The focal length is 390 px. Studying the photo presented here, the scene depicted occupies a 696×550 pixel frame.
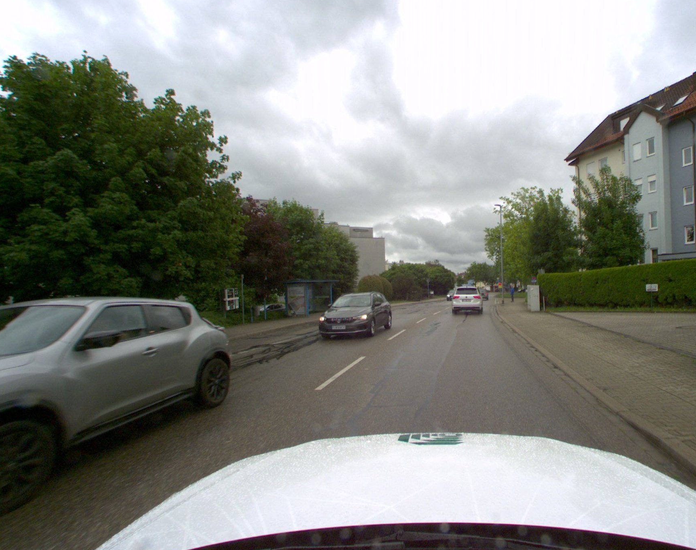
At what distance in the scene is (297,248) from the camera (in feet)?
94.0

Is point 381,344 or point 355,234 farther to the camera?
point 355,234

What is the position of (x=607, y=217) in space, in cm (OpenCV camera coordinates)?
(1689, -376, 2283)

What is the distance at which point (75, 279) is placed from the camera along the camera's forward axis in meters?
12.1

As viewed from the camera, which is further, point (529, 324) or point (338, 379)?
point (529, 324)

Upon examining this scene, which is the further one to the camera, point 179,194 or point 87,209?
point 179,194

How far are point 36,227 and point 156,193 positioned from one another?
309 cm

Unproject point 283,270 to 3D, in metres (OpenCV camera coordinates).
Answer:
(-3.49, -0.23, 24.22)

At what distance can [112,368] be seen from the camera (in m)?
4.37

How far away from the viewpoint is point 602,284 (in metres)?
17.1

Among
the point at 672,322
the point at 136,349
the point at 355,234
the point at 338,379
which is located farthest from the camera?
the point at 355,234

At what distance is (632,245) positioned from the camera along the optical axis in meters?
22.5

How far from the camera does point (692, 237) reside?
25481 millimetres

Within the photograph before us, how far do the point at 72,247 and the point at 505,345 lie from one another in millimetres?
11138

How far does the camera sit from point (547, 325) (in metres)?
13.2

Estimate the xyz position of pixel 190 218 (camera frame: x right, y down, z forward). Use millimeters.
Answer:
(-4721, -1743, 13598)

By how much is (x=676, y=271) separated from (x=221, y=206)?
1807 centimetres

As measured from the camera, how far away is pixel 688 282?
13234 mm

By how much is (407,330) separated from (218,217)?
7916 millimetres

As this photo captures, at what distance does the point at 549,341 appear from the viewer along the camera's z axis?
9793 millimetres

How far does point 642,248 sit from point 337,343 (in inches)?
870

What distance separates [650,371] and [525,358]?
2487 mm

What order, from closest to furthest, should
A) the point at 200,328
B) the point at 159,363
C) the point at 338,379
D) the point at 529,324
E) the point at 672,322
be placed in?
the point at 159,363
the point at 200,328
the point at 338,379
the point at 672,322
the point at 529,324
